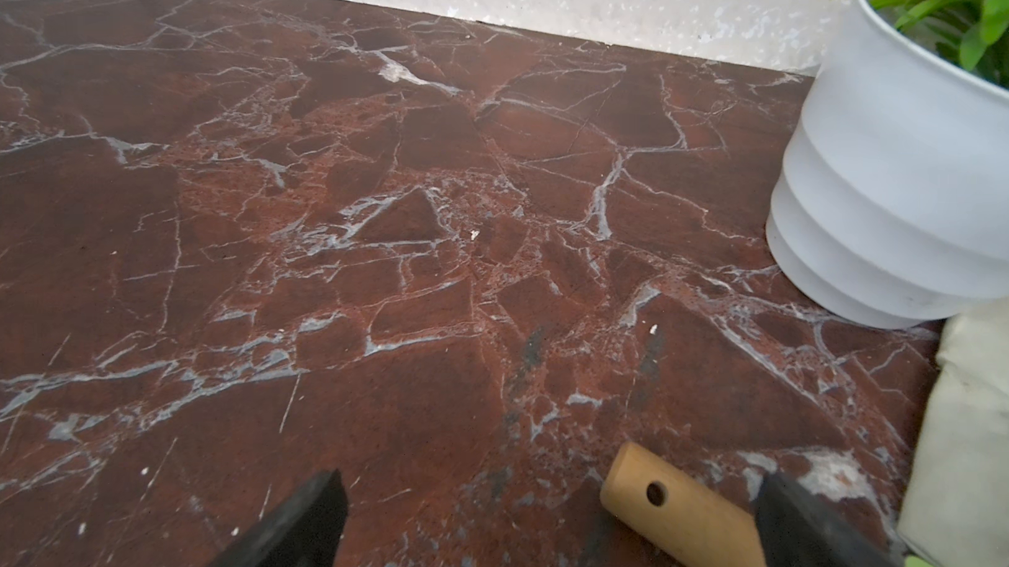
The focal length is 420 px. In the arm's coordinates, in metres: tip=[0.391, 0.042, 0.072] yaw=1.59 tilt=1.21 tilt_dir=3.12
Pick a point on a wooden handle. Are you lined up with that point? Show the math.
Wooden handle: pixel (678, 513)
Spot straight below the gripper: (523, 548)
Error right in the image: about 0.048 m
Error up in the image: about 0.005 m
Image right, in the arm's axes = (cos(yaw), sin(yaw)) = (cos(1.59), sin(1.59)) = (-0.019, 1.000)
Image up, in the arm's axes = (-sin(yaw), cos(yaw)) = (-1.000, -0.019)
Move = error right * image right + error up * image up = 0.048 * (-0.019, 1.000) + 0.005 * (-1.000, -0.019) = (-0.006, 0.048) m
New position = tip + move = (0.391, 0.042) + (-0.006, 0.048) = (0.385, 0.090) m
Distance to move = sqrt((-0.006)^2 + 0.048^2) = 0.048 m
Lined up (within 0.02 m)? 0.048 >= 0.02, so no
